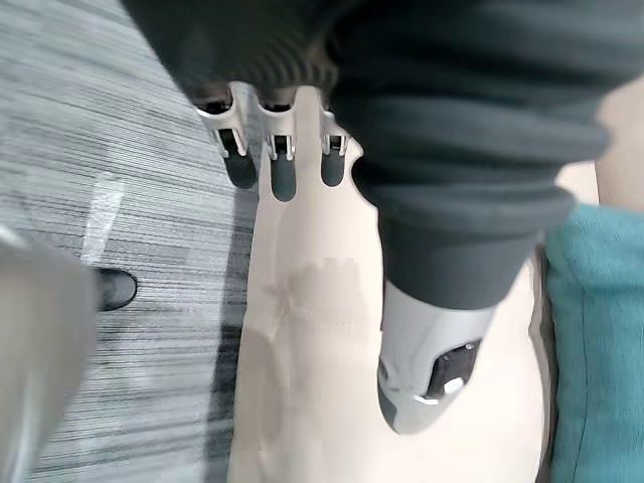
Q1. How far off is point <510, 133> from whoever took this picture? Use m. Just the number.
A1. 0.046

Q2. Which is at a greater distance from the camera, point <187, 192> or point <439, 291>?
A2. point <187, 192>

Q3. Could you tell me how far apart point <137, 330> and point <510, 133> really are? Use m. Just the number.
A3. 0.620

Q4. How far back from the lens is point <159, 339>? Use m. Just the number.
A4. 0.541

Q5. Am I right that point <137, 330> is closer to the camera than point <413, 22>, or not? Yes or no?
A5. No.

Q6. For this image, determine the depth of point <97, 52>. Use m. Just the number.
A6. 0.534

